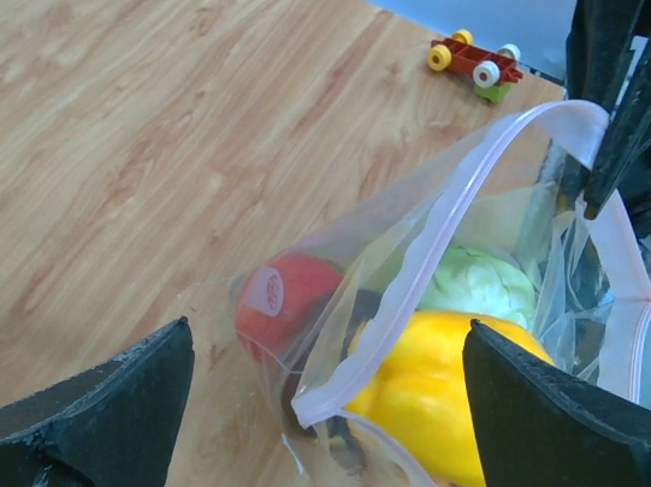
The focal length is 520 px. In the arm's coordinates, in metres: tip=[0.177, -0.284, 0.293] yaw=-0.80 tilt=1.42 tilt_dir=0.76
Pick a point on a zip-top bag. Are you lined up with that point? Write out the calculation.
Zip-top bag: at (509, 253)
Spot straight below the gripper: (283, 478)
Offset right in the image ≈ 0.072 m
Offset up in the image ≈ 0.047 m
Image right, in the arm's axes = (cos(yaw), sin(yaw)) = (cos(-0.80), sin(-0.80)) = (0.697, -0.717)
Image up, in the arm's axes = (-sin(yaw), cos(yaw)) = (0.717, 0.697)
Move = offset right × image right + offset up × image up = 0.072 × (0.697, -0.717) + 0.047 × (0.717, 0.697) = (0.084, -0.019) m
Target = tip + move = (0.177, -0.284) + (0.084, -0.019) = (0.261, -0.303) m
Length of the move = √(0.084² + (-0.019)²) = 0.086 m
Lined up (within 0.02 m)? 0.086 ≥ 0.02, so no
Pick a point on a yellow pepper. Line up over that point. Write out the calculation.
Yellow pepper: at (414, 399)
Spot straight below the gripper: (283, 478)
Offset right in the image ≈ 0.034 m
Offset up in the image ≈ -0.008 m (measured in the arm's xy plane; from this camera angle, the point appears above the landing spot)
Image right, in the arm's axes = (cos(yaw), sin(yaw)) = (cos(-0.80), sin(-0.80)) = (0.697, -0.717)
Image up, in the arm's axes = (-sin(yaw), cos(yaw)) = (0.717, 0.697)
Move = offset right × image right + offset up × image up = 0.034 × (0.697, -0.717) + (-0.008) × (0.717, 0.697) = (0.018, -0.030) m
Target = tip + move = (0.177, -0.284) + (0.018, -0.030) = (0.195, -0.314) m
Length of the move = √(0.018² + (-0.030)²) = 0.035 m
Already lined up (within 0.02 m)? 0.035 ≥ 0.02, so no
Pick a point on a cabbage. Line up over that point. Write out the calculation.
Cabbage: at (478, 285)
Spot straight below the gripper: (283, 478)
Offset right in the image ≈ 0.062 m
Offset up in the image ≈ 0.036 m
Image right, in the arm's axes = (cos(yaw), sin(yaw)) = (cos(-0.80), sin(-0.80)) = (0.697, -0.717)
Image up, in the arm's axes = (-sin(yaw), cos(yaw)) = (0.717, 0.697)
Move = offset right × image right + offset up × image up = 0.062 × (0.697, -0.717) + 0.036 × (0.717, 0.697) = (0.069, -0.019) m
Target = tip + move = (0.177, -0.284) + (0.069, -0.019) = (0.246, -0.303) m
Length of the move = √(0.069² + (-0.019)²) = 0.072 m
Already lined up (within 0.02 m)? 0.072 ≥ 0.02, so no
